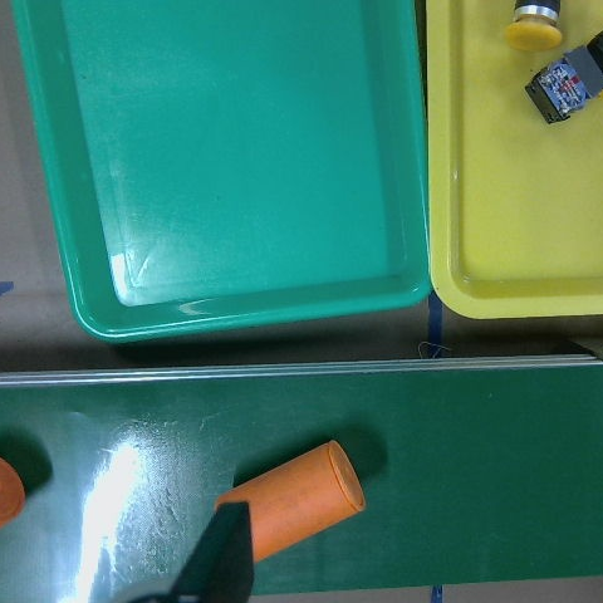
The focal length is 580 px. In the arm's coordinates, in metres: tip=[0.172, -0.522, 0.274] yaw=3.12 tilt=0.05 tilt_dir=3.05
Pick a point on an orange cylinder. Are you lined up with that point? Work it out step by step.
Orange cylinder: at (310, 493)
Where the gripper would land: (384, 361)
Error right in the picture ≈ -0.047 m
Error up in the picture ≈ -0.073 m
Picture right, in the arm's axes = (cos(yaw), sin(yaw)) = (cos(3.12), sin(3.12)) = (-1.000, 0.022)
Picture up, in the arm's axes = (-sin(yaw), cos(yaw)) = (-0.022, -1.000)
Move = error right × picture right + error up × picture up = -0.047 × (-1.000, 0.022) + (-0.073) × (-0.022, -1.000) = (0.049, 0.072) m
Target = tip + move = (0.172, -0.522) + (0.049, 0.072) = (0.221, -0.450) m
Length of the move = √(0.049² + 0.072²) = 0.087 m
Lined up (within 0.02 m)? 0.087 ≥ 0.02, so no
